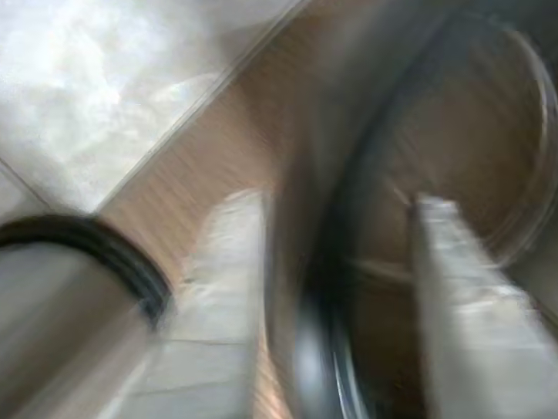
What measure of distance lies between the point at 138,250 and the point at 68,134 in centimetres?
11.5

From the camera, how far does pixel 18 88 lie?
0.432 m

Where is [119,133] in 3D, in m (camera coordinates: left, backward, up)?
(0.136, -0.433, 0.064)

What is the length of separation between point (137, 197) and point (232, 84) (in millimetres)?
128

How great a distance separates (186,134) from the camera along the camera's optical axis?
428 millimetres

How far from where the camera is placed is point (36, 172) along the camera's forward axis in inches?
17.53

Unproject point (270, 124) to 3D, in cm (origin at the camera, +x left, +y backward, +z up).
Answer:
(0.6, -42.3, 7.1)

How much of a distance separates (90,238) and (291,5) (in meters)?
0.260

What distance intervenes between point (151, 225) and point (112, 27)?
16.7cm

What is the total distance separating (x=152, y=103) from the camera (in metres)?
0.426

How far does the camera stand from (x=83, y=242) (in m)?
0.440

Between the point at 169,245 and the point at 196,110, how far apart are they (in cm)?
12.1

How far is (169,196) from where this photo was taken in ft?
1.443

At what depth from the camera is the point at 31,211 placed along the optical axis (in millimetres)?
451

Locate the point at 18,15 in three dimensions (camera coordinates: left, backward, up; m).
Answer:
(0.215, -0.422, 0.160)

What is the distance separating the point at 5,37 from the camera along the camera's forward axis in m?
0.426

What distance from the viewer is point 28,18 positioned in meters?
0.422

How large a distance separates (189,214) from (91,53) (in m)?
0.155
